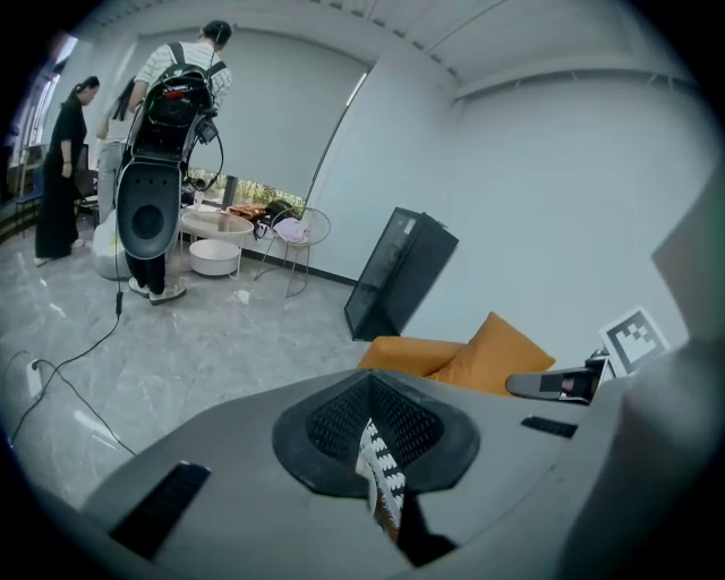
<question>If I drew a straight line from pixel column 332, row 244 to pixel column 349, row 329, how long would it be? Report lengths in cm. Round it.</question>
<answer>approx. 94 centimetres</answer>
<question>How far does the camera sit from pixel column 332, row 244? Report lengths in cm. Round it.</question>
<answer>approx. 179 centimetres</answer>
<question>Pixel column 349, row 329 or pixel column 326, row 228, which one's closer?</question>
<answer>pixel column 349, row 329</answer>
